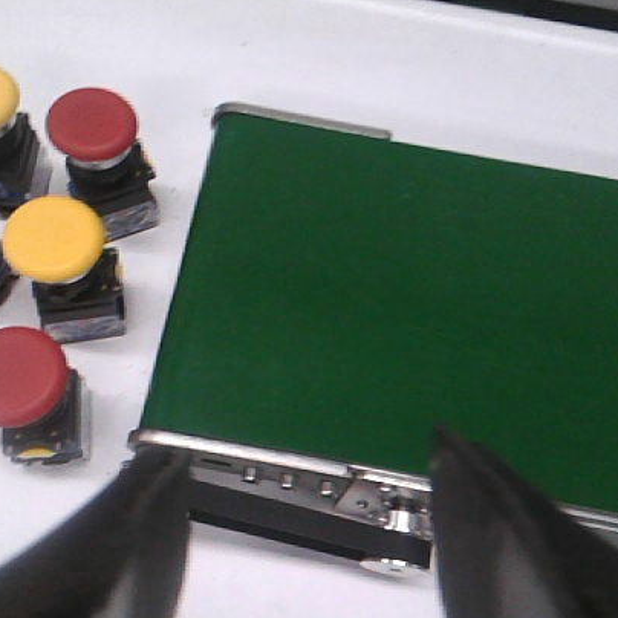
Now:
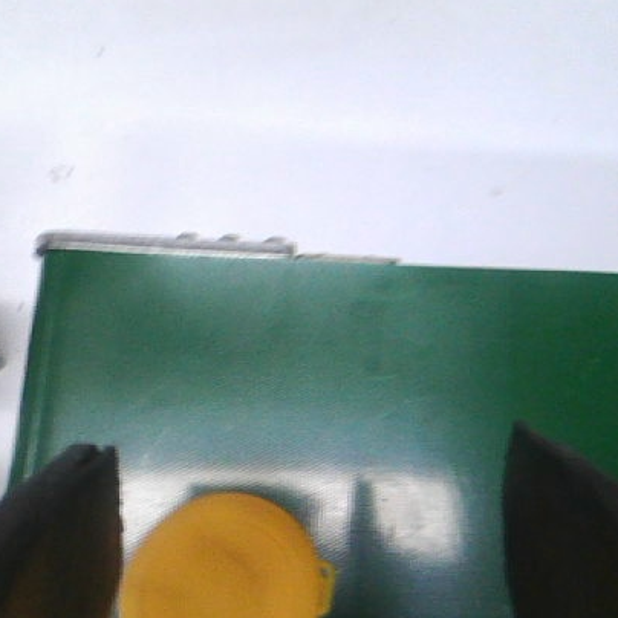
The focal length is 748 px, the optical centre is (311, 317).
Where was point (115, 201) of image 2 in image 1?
hidden
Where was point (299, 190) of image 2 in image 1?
hidden
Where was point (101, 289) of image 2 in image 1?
[258, 140]
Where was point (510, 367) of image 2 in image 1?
[537, 228]
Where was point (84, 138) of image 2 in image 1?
[233, 88]
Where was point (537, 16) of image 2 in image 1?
[573, 53]
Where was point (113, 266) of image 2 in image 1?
[268, 127]
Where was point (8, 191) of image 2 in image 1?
[174, 115]
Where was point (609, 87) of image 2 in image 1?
out of view
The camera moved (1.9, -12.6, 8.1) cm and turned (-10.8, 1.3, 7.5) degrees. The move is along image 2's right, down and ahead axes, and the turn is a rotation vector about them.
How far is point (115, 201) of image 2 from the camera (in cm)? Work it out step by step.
In image 1: hidden, so can't triangulate
Depth by eye ~ 30.9 cm
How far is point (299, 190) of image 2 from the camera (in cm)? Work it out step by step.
In image 1: hidden, so can't triangulate
Depth by eye ~ 31.4 cm
